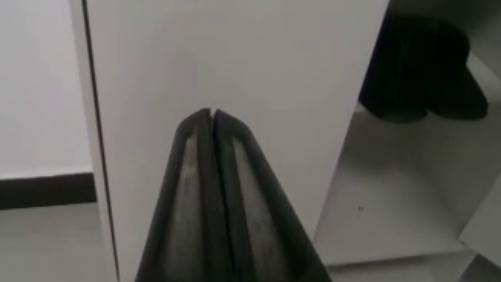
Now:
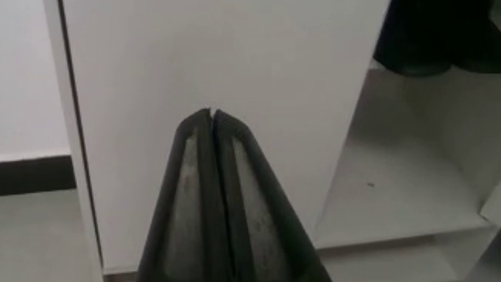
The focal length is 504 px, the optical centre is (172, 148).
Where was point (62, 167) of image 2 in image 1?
[83, 183]
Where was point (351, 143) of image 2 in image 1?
[345, 167]
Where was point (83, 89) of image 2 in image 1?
[112, 137]
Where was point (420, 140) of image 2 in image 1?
[408, 168]
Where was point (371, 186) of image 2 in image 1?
[361, 210]
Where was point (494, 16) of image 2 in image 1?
[470, 62]
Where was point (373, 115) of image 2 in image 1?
[366, 144]
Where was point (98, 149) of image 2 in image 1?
[122, 183]
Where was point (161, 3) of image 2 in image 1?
[178, 72]
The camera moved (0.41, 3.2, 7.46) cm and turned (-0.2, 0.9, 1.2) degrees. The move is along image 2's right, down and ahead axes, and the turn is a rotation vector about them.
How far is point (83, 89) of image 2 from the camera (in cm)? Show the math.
Same point in image 1: (112, 137)
Lens distortion: small
Without the rotation = (112, 137) rotated by (0.2, -0.9, -1.2) degrees = (104, 137)
Shift in y = 137 - 89 = 48 px
Pixels from centre = 137 - 148 = -11 px
Depth = (focal length × move down - pixels from centre × move ahead) / shift = (504 × 3.2 - (-11) × 7.46) / 48 = (1612.8 - (-82.06)) / 48 = 1694.86 / 48 = 35.3 cm
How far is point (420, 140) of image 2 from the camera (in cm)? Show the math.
Same point in image 1: (408, 168)
Lens distortion: small
Without the rotation = (408, 168) rotated by (0.2, -0.9, -1.2) degrees = (399, 161)
Shift in x = 399 - 420 = -21 px
Pixels from centre = 399 - 172 = 227 px
Depth = (focal length × move right - pixels from centre × move ahead) / shift = (504 × 0.41 - 227 × 7.46) / (-21) = (206.64 - 1693.42) / (-21) = -1486.78 / (-21) = 70.8 cm
